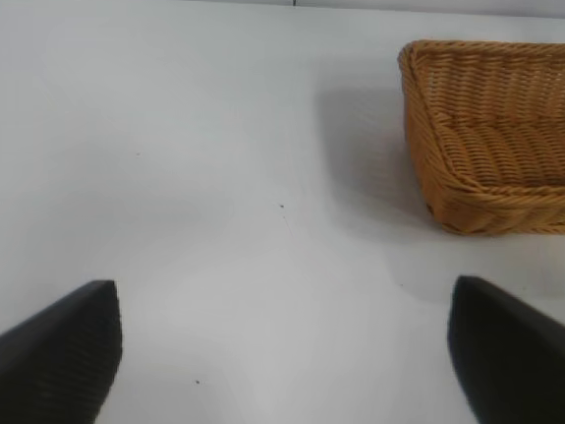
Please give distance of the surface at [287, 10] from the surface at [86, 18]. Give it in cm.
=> About 24.6 centimeters apart.
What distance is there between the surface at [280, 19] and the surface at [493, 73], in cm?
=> About 27.7 centimeters.
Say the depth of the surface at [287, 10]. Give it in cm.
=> The surface at [287, 10] sits about 65.9 centimeters away.
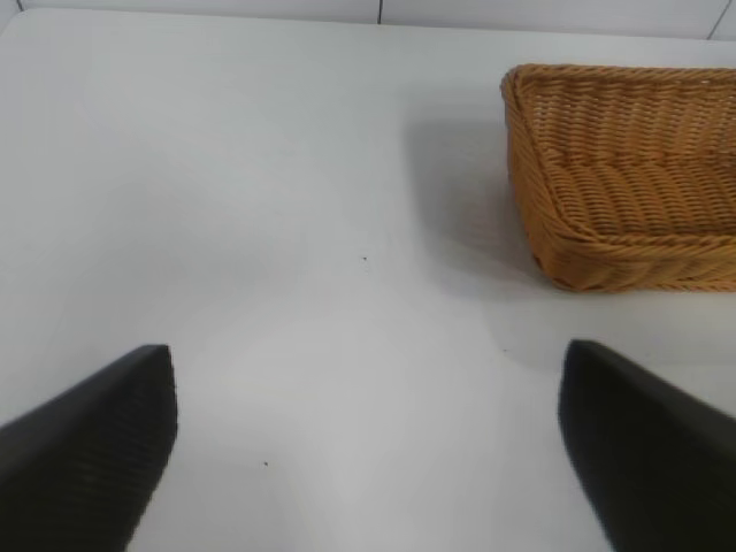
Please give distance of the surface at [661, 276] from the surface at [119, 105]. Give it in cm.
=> About 47.6 centimeters apart.
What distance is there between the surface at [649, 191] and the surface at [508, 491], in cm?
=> About 29.3 centimeters.
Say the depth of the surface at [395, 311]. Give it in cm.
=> The surface at [395, 311] sits about 42.5 centimeters away.
